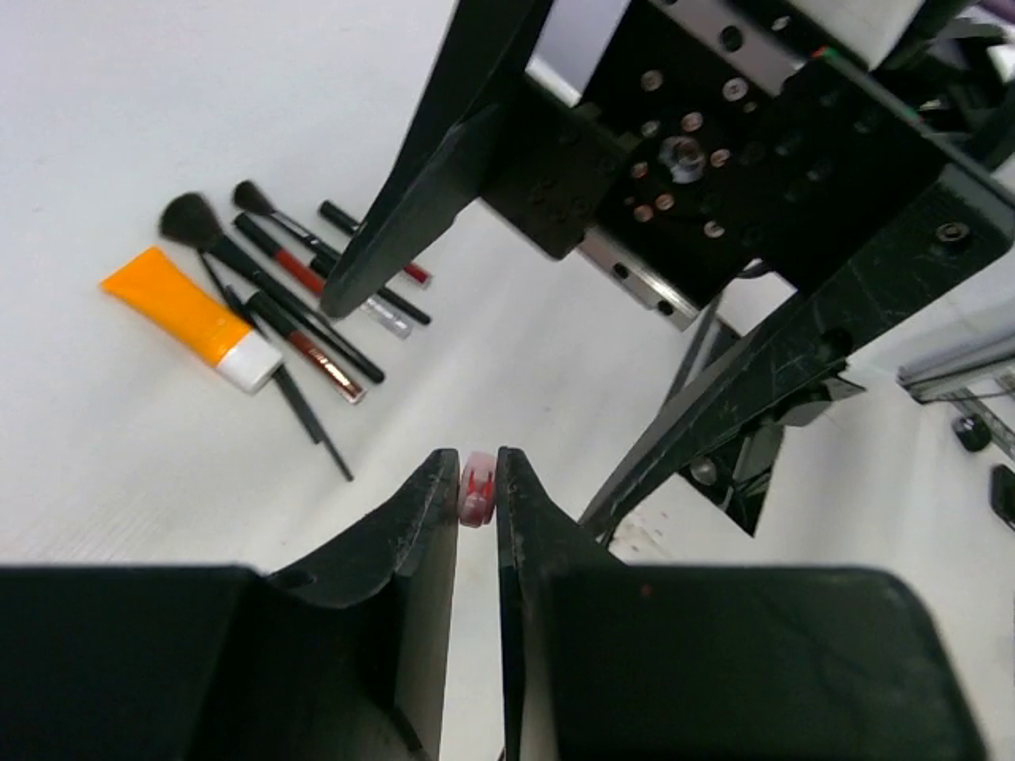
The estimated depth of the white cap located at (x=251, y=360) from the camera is 40cm.
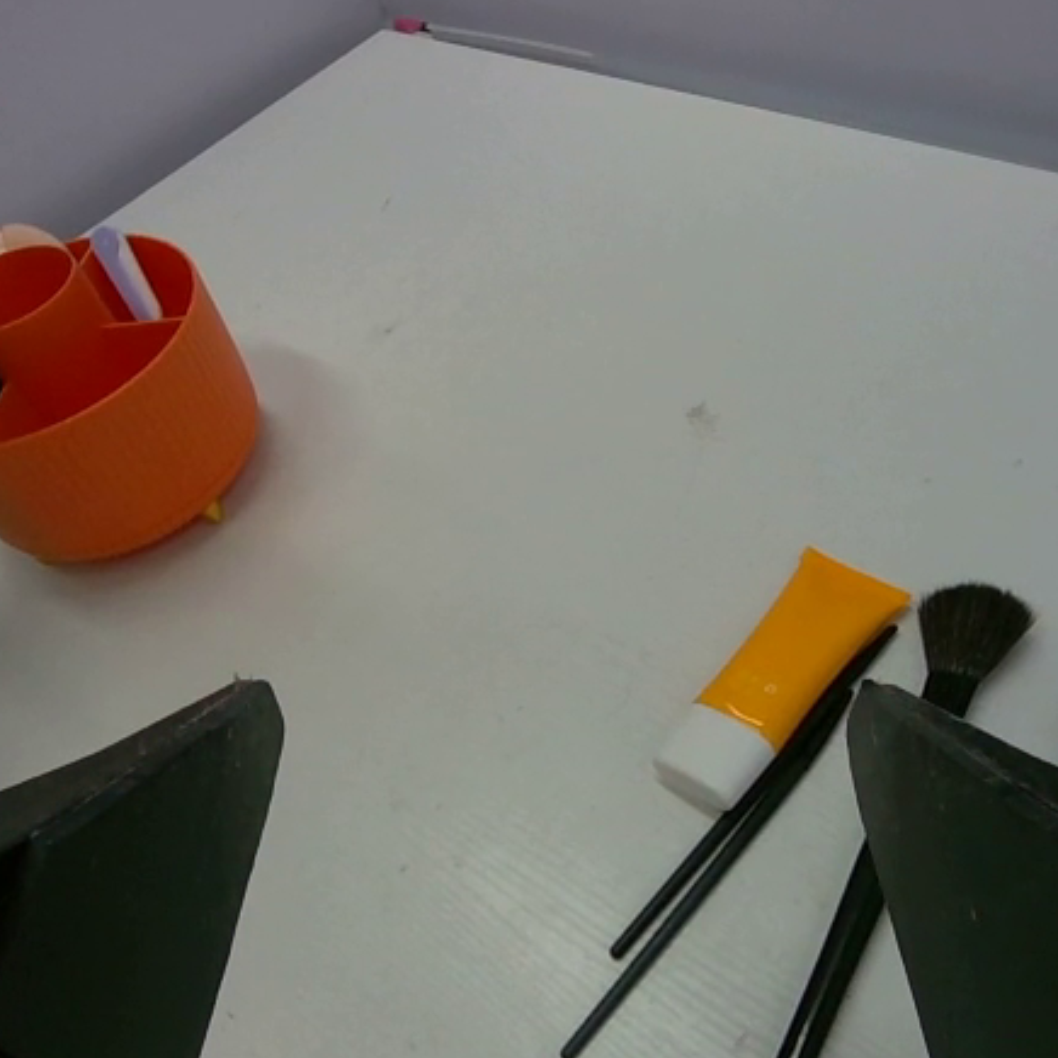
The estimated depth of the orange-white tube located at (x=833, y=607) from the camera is 37cm.
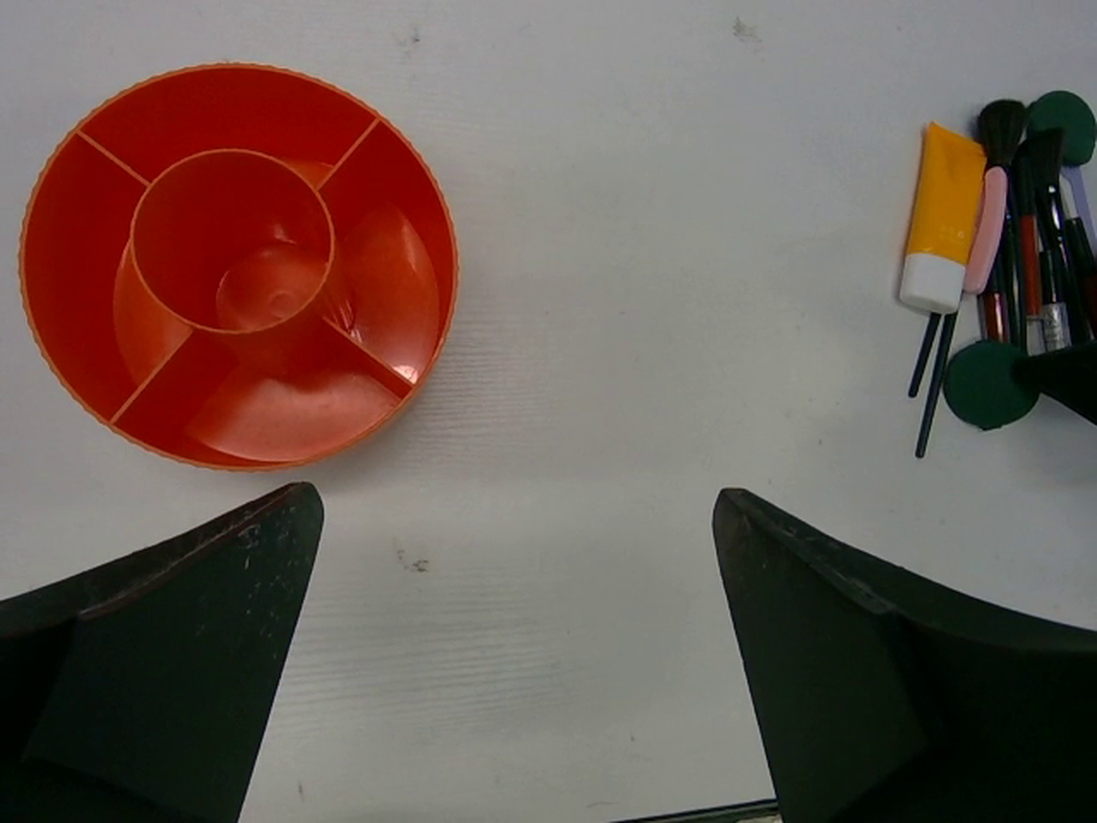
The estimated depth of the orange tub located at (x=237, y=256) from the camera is 28cm.
